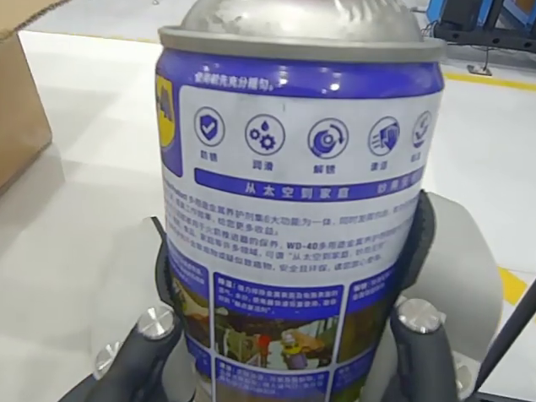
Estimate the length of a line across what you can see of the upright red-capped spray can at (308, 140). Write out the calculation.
True span ≈ 5.5 cm
Endpoints: (159, 144), (431, 138)
Span in the image = √((431 - 159)² + (144 - 138)²) = 272 px
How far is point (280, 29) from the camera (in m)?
0.066
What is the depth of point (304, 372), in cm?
9.2
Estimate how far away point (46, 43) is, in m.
0.507
